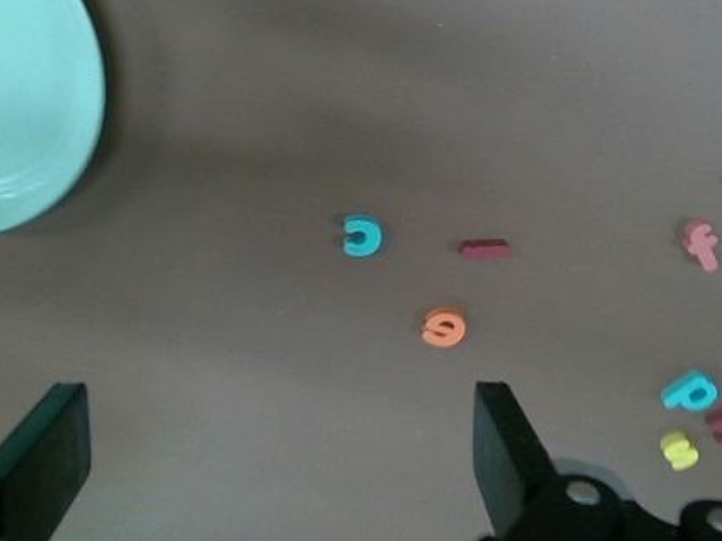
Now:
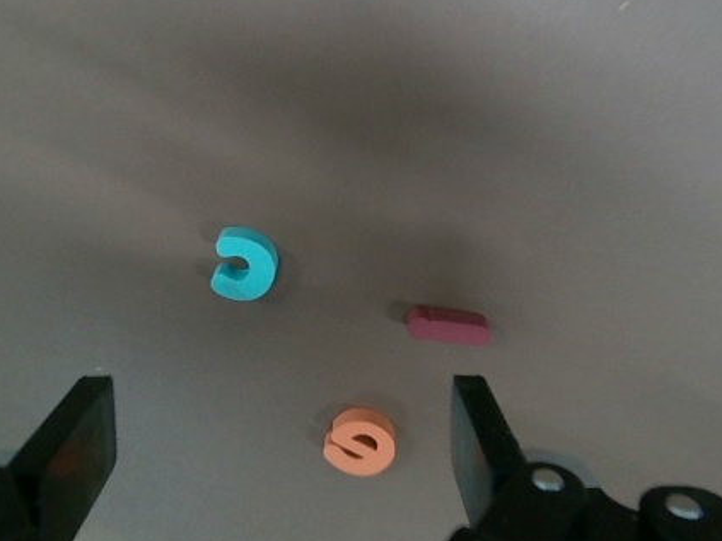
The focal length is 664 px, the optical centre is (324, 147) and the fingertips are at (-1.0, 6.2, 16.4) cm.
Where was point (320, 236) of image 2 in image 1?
[403, 210]
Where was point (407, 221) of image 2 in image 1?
[451, 192]
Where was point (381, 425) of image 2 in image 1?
[455, 314]
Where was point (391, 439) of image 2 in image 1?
[462, 321]
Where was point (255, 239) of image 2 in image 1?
[366, 219]
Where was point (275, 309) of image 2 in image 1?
[383, 257]
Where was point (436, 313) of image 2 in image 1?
[476, 243]
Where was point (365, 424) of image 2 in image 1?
[445, 314]
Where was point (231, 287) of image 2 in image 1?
[356, 249]
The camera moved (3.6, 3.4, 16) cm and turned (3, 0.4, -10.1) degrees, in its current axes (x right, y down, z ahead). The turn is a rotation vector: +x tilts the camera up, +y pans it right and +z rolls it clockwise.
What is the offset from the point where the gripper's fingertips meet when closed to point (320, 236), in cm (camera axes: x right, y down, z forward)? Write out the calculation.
Match in image 1: (403, 210)
Lens distortion: small
Corrected for the turn = (403, 210) rotated by (-3, -0.4, 10.1) degrees = (383, 258)
Shift in x = 383 − 320 = 63 px
Pixels from centre = 383 − 324 = 59 px
Depth = (focal length × move right − pixels from centre × move ahead) ÷ shift = (664 × 3.6 − 59 × 16) ÷ 63 = (2390.4 − 944) ÷ 63 = 1446.4 ÷ 63 = 23.0 cm
Right of the camera = (x − centre x) × depth ÷ focal length = (320 − 324) × 23.0 ÷ 664 = -0.1 cm
Down from the camera = (y − centre y) × depth ÷ focal length = (236 − 147) × 23.0 ÷ 664 = 3.1 cm
From the fingertips = (right, down, depth) − fingertips = (-0.1, 3.1, 23.0) − (-1.0, 6.2, 16.4) = (0.9, -3.1, 6.6) cm
Between the fingers? no
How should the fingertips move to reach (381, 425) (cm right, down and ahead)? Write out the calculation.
Match in image 1: (455, 314)
Lens distortion: small
Corrected for the turn = (455, 314) rotated by (-3, -0.4, 10.1) degrees = (417, 372)
Shift in y = 372 − 425 = -53 px
Pixels from centre = 372 − 147 = 225 px
Depth = (focal length × move down − pixels from centre × move ahead) ÷ shift = (664 × 3.4 − 225 × 16) ÷ (-53) = (2257.6 − 3600) ÷ (-53) = -1342.4 ÷ (-53) = 25.3 cm
Right of the camera = (x − centre x) × depth ÷ focal length = (381 − 324) × 25.3 ÷ 664 = 2.2 cm
Down from the camera = (y − centre y) × depth ÷ focal length = (425 − 147) × 25.3 ÷ 664 = 10.6 cm
From the fingertips = (right, down, depth) − fingertips = (2.2, 10.6, 25.3) − (-1.0, 6.2, 16.4) = (3.2, 4.4, 8.9) cm
Between the fingers? no
